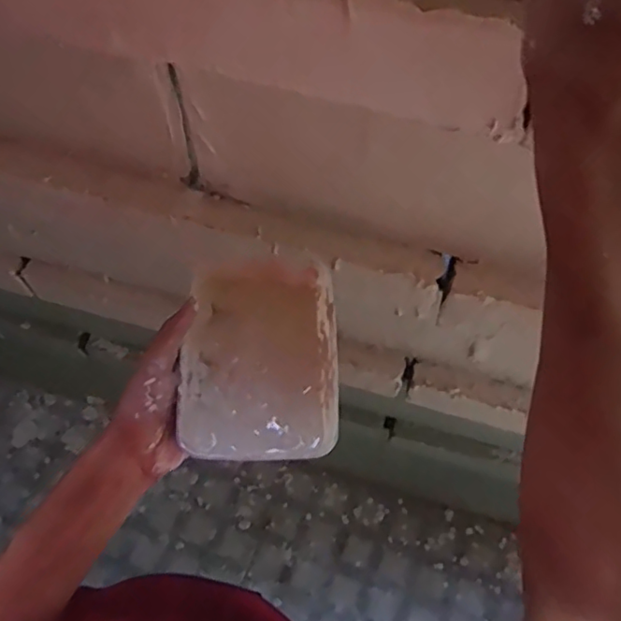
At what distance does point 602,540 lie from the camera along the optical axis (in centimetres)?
29.2

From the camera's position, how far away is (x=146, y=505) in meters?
1.484

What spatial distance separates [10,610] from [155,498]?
45.08 inches

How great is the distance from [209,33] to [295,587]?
135.2 centimetres

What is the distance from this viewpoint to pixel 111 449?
1.329 ft

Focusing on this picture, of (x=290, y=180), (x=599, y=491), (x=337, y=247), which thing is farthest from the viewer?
(x=337, y=247)

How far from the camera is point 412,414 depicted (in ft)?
3.505

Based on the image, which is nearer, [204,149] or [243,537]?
[204,149]

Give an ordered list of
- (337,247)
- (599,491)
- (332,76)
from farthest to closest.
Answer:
(337,247) > (332,76) > (599,491)

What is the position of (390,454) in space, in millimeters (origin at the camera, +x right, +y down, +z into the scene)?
(210, 380, 1545)

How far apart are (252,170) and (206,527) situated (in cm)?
115.2

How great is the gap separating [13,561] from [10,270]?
623 mm

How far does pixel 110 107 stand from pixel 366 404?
2.210 feet

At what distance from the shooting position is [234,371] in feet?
1.526

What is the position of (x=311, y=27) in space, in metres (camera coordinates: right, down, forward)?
(0.001, -0.181, 0.376)

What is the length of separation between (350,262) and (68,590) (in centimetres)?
37.7

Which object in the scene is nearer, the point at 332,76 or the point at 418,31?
the point at 418,31

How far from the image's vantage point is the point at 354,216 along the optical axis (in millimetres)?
579

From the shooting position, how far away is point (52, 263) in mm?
889

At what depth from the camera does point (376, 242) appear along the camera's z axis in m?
0.604

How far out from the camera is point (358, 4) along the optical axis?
0.354 meters

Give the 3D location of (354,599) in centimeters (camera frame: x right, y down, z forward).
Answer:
(10.8, 70.1, 142.2)
